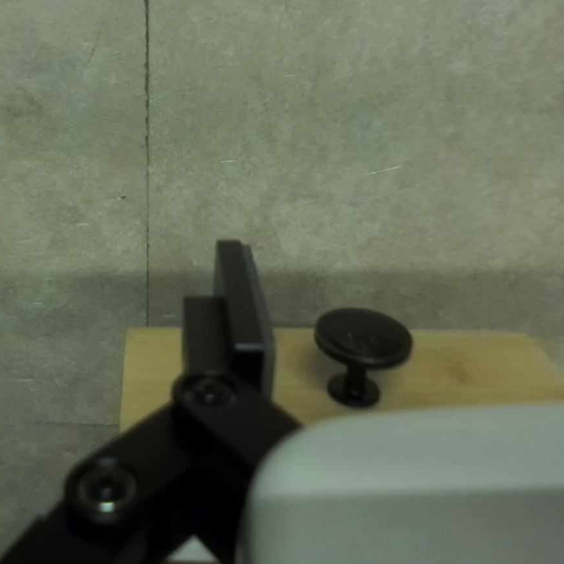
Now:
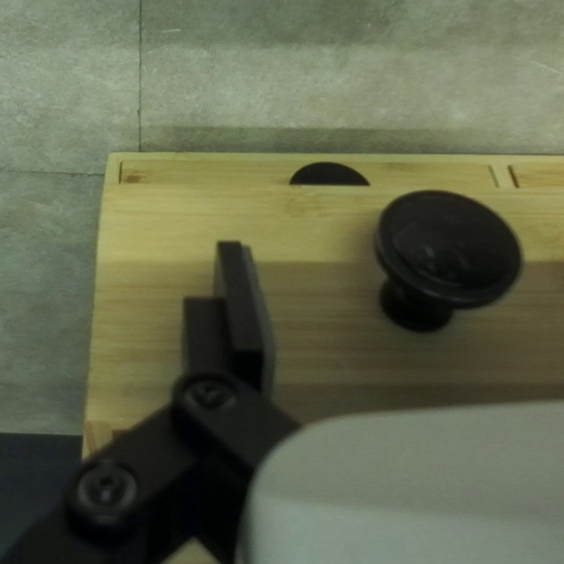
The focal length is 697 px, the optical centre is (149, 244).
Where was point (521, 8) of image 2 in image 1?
[406, 297]
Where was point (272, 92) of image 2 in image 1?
hidden
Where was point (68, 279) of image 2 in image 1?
hidden
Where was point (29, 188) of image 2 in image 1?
[60, 438]
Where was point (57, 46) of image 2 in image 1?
[89, 327]
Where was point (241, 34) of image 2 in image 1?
hidden
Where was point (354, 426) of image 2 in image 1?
on the gripper
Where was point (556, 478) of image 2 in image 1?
on the gripper
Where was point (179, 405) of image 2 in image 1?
on the gripper
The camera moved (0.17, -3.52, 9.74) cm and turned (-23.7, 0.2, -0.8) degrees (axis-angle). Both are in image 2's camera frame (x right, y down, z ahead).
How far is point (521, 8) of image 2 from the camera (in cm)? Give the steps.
In image 1: (406, 297)
Lens distortion: small
Without the rotation = (406, 297) rotated by (23.7, -0.2, 0.8) degrees = (419, 3)
Shift in x = 419 − 521 = -102 px
Pixels from centre = 419 − 149 = 270 px
Depth = (focal length × move right − pixels from centre × move ahead) ÷ shift = (697 × 0.17 − 270 × 9.74) ÷ (-102) = (118.49 − 2629.8) ÷ (-102) = -2511.31 ÷ (-102) = 24.6 cm
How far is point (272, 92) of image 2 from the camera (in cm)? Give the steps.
In image 1: hidden, so can't triangulate
Depth by eye ≈ 27.9 cm
